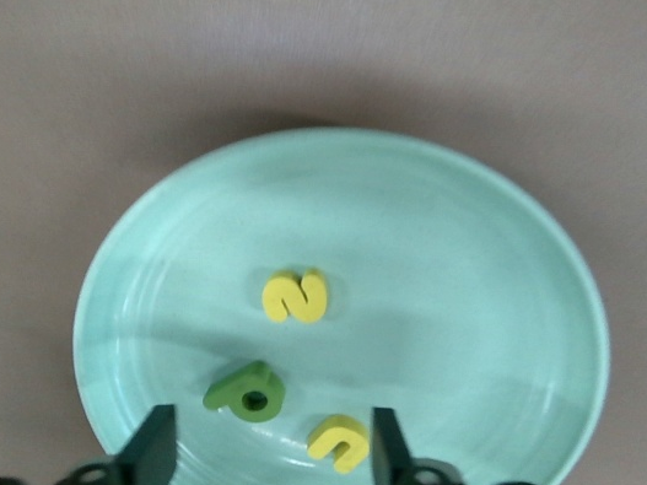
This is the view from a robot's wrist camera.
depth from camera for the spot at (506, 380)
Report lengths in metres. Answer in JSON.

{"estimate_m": 0.192}

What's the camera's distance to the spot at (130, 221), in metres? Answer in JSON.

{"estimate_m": 0.155}

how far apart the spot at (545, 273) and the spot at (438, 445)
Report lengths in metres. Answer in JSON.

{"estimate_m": 0.093}

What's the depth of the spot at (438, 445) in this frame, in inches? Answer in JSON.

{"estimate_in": 8.2}

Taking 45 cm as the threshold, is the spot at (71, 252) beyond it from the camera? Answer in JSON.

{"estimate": false}

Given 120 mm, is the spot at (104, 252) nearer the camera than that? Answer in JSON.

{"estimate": false}

